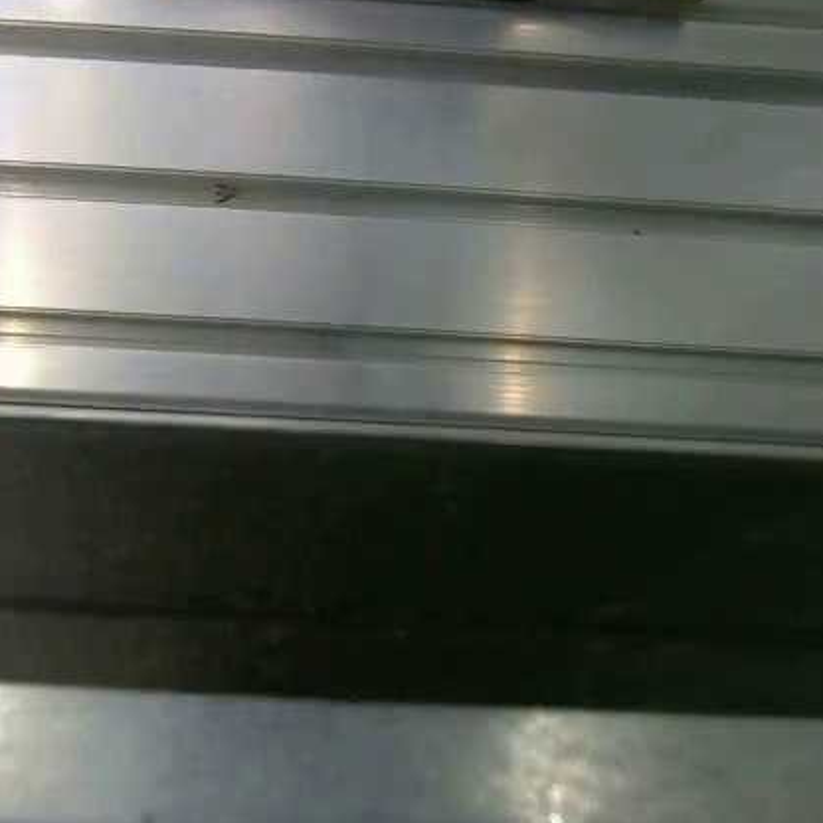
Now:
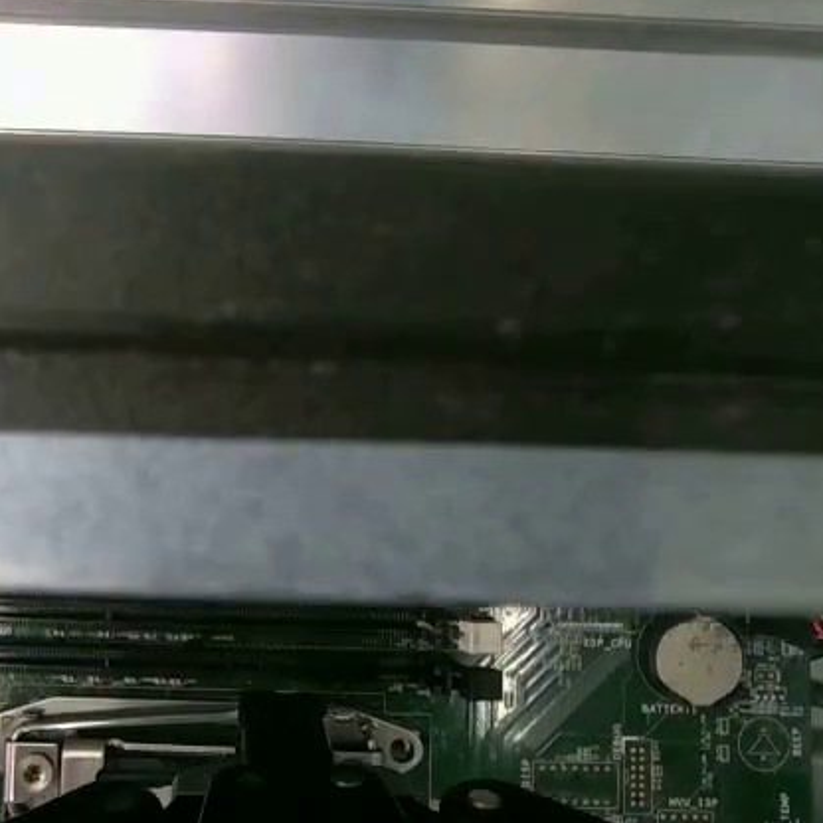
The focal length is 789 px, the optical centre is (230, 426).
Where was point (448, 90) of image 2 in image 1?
[510, 136]
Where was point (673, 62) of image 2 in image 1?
[738, 111]
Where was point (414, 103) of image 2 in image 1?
[475, 149]
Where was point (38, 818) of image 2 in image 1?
on the gripper
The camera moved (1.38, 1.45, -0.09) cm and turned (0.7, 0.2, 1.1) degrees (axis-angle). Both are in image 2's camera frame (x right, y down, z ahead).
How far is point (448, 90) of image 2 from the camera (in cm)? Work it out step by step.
Same point in image 1: (510, 136)
Lens distortion: small
With the camera's turn undone = (510, 136) rotated by (-0.7, -0.2, -1.1) degrees = (500, 142)
Shift in x = 500 − 448 = 52 px
Pixels from centre = 500 − 230 = 270 px
Depth = (focal length × move right − pixels from centre × move ahead) / shift = (789 × 1.38 − 270 × (-0.09)) / 52 = (1088.82 − (-24.3)) / 52 = 1113.12 / 52 = 21.4 cm
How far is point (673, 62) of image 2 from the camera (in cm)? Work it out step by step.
Same point in image 1: (738, 111)
Lens distortion: small
With the camera's turn undone = (738, 111) rotated by (-0.7, -0.2, -1.1) degrees = (726, 113)
Shift in x = 726 − 673 = 53 px
Pixels from centre = 726 − 230 = 496 px
Depth = (focal length × move right − pixels from centre × move ahead) / shift = (789 × 1.38 − 496 × (-0.09)) / 53 = (1088.82 − (-44.64)) / 53 = 1133.46 / 53 = 21.4 cm
